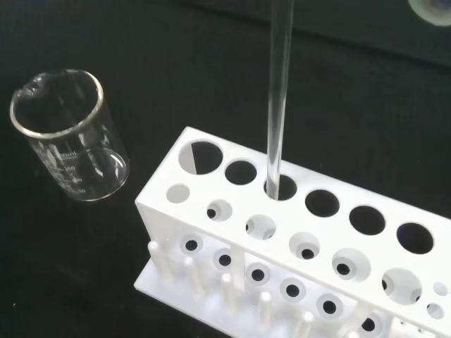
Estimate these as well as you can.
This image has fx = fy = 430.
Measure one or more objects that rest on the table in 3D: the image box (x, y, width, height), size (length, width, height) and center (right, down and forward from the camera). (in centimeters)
glass beaker: [10, 70, 119, 131]; [7.3, 6.5, 9.9]; [-12.6, -2.5, 36.6] cm

